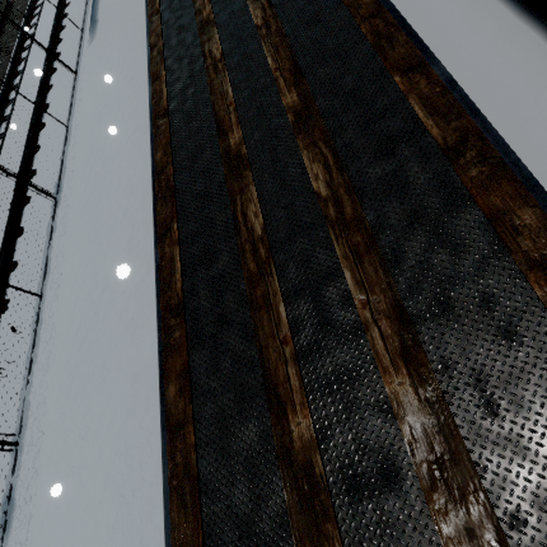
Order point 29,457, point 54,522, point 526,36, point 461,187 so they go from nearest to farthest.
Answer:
point 461,187
point 526,36
point 54,522
point 29,457

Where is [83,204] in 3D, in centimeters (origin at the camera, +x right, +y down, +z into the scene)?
(-311, -115, 688)

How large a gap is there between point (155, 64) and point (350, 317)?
364 centimetres

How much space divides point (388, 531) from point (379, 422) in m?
0.36

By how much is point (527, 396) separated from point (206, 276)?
176 cm

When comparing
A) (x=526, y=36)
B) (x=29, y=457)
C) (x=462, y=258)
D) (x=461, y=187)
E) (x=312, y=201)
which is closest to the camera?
(x=462, y=258)

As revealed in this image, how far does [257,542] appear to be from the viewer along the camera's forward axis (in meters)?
1.70

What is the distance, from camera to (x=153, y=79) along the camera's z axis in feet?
13.3

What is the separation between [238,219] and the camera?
8.29 ft

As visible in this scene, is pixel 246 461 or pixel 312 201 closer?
pixel 246 461

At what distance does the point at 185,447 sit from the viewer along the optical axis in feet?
6.82

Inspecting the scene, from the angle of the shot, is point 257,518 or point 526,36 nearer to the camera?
point 257,518

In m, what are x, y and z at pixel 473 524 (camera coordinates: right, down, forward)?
(0.65, 0.81, 1.29)

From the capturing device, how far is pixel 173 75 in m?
3.88

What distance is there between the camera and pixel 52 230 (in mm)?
6972

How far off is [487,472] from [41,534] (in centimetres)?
472

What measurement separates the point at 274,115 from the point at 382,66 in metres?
0.77

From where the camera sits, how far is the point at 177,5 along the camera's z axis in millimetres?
4537

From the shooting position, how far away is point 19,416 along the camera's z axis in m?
5.28

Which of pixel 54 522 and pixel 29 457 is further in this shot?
pixel 29 457

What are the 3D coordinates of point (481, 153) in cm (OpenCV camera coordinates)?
(94, -54, 177)

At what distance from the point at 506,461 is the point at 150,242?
5.20 metres

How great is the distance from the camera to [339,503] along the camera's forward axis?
1571 mm
